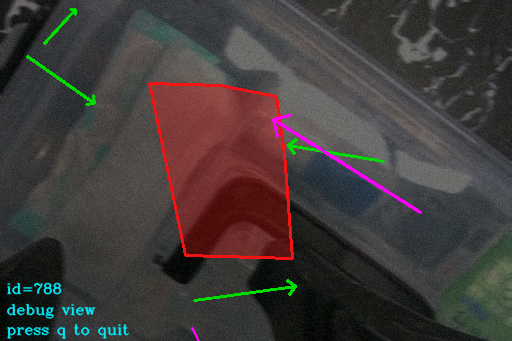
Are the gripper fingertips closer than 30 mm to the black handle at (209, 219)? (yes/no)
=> yes
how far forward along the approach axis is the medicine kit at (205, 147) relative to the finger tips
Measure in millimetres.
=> approximately 24 mm
